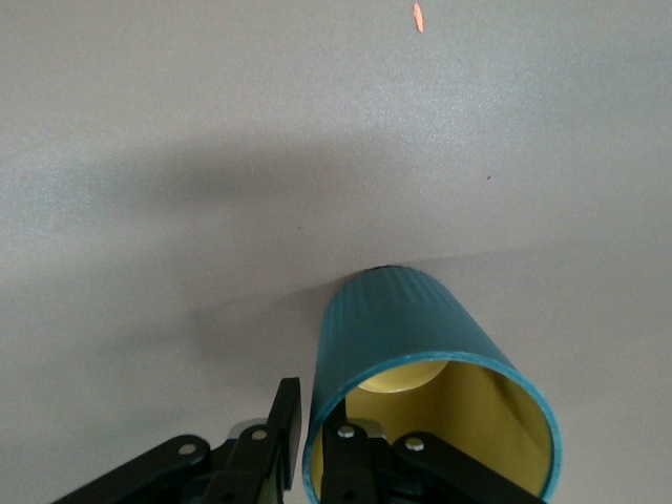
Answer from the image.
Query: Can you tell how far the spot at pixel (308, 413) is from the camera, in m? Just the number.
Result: 0.228
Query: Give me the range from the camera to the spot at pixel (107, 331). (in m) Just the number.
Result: 0.216
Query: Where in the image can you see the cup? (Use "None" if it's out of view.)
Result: (404, 327)
